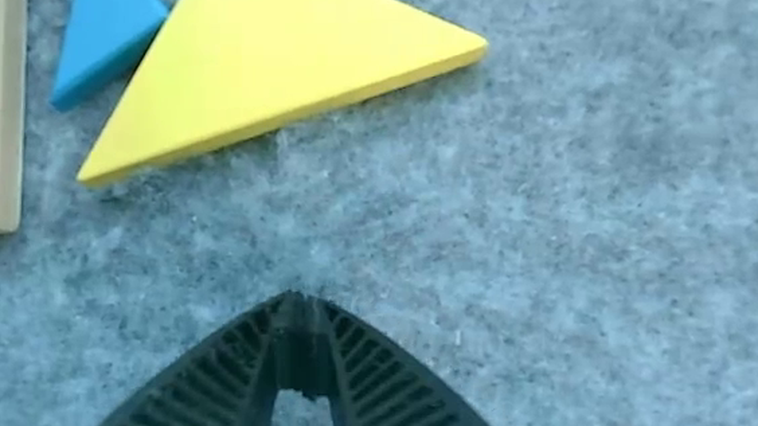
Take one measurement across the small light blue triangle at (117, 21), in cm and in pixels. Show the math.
True span ≈ 2.0 cm
Edge pixels: (70, 11), (155, 30)
Span in the image = √((155 − 70)² + (30 − 11)²) = 87 px
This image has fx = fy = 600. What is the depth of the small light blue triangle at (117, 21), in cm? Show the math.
Depth = focal length × true span / span in the image = 600 × 2.0 / 87 = 13.8 cm
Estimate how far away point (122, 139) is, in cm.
13.3
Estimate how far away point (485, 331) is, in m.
0.13
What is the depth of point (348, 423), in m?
0.09
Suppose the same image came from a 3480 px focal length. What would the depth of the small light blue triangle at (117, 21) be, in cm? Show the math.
Depth = focal length × true span / span in the image = 3480 × 2.0 / 87 = 80.0 cm
